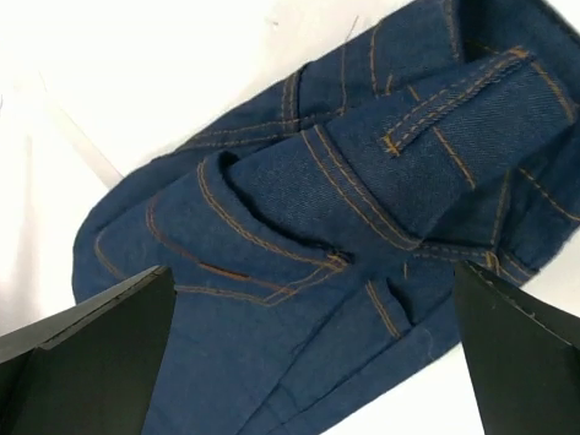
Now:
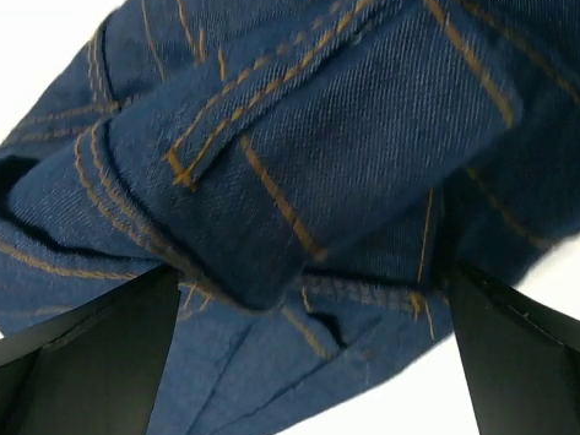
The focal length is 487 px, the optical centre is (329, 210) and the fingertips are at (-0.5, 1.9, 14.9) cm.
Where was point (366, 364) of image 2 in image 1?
[430, 338]
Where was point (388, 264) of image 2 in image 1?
[473, 232]
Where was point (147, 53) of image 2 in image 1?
[336, 87]
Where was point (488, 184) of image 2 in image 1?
[541, 183]
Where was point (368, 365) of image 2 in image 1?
[432, 339]
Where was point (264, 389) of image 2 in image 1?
[329, 377]
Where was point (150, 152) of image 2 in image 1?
[366, 138]
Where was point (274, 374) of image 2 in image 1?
[342, 360]
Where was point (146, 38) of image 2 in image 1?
[340, 77]
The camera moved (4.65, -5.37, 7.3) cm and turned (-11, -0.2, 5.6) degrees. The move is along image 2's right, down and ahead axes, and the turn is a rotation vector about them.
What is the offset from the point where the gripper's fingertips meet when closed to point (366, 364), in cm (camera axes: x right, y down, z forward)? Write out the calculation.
Same point in image 1: (430, 338)
Lens distortion: small
With the camera's turn undone = (430, 338) rotated by (11, 0.2, -5.6) degrees = (436, 232)
Disparity in y = 232 - 364 = -132 px
Pixels from centre = 232 - 210 = 22 px
Depth = (focal length · move down - pixels from centre · move ahead) / disparity = (487 · (-5.37) - 22 · 7.3) / (-132) = (-2615.19 - 160.6) / (-132) = -2775.79 / (-132) = 21.0 cm
Right of the camera = (x - centre x) · depth / focal length = (366 - 329) · 21.0 / 487 = 1.6 cm
Down from the camera = (y - centre y) · depth / focal length = (364 - 210) · 21.0 / 487 = 6.6 cm
Offset = (right, down, depth) - fingertips = (1.6, 6.6, 21.0) - (-0.5, 1.9, 14.9) = (2.1, 4.7, 6.1) cm
Between the fingers? no
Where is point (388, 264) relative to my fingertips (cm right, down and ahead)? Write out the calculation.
Same point in image 1: (473, 232)
Lens distortion: small
With the camera's turn undone = (473, 232) rotated by (11, 0.2, -5.6) degrees = (474, 124)
Disparity in y = 124 - 264 = -140 px
Pixels from centre = 124 - 210 = -86 px
Depth = (focal length · move down - pixels from centre · move ahead) / disparity = (487 · (-5.37) - (-86) · 7.3) / (-140) = (-2615.19 - (-627.8)) / (-140) = -1987.39 / (-140) = 14.2 cm
Right of the camera = (x - centre x) · depth / focal length = (388 - 329) · 14.2 / 487 = 1.7 cm
Down from the camera = (y - centre y) · depth / focal length = (264 - 210) · 14.2 / 487 = 1.6 cm
Offset = (right, down, depth) - fingertips = (1.7, 1.6, 14.2) - (-0.5, 1.9, 14.9) = (2.2, -0.3, -0.7) cm
Between the fingers? maybe
